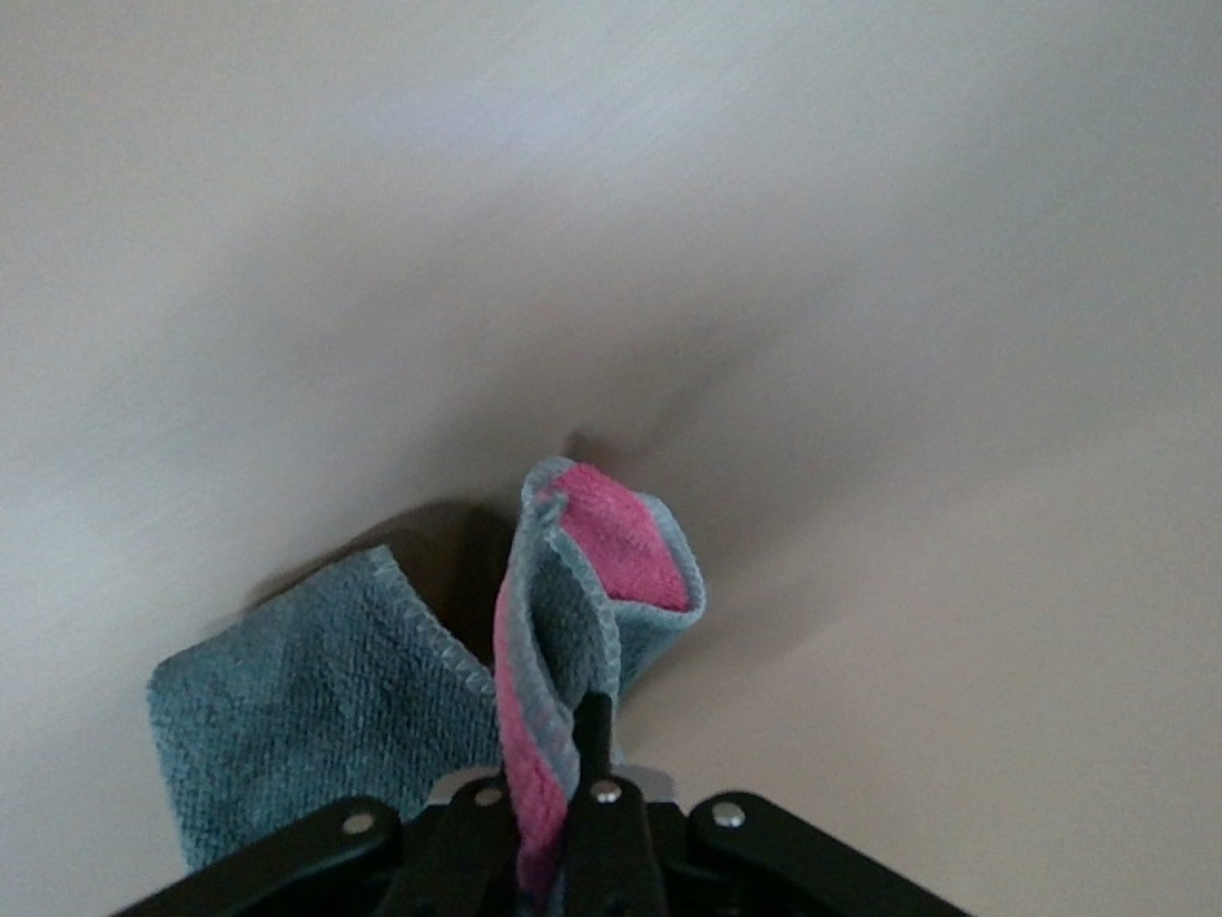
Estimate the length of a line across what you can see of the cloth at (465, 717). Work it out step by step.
Actual size ≈ 12.4 cm
Edges: (185, 853), (704, 603)
Apparent size = √((704 − 185)² + (853 − 603)²) = 576 px
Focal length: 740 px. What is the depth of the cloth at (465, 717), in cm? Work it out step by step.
Depth = focal length × actual size / apparent size = 740 × 12.4 / 576 = 15.9 cm
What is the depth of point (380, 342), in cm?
16.7
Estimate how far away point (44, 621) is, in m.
0.186
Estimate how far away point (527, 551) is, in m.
0.151
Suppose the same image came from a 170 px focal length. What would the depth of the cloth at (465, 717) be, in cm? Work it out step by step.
Depth = focal length × actual size / apparent size = 170 × 12.4 / 576 = 3.7 cm
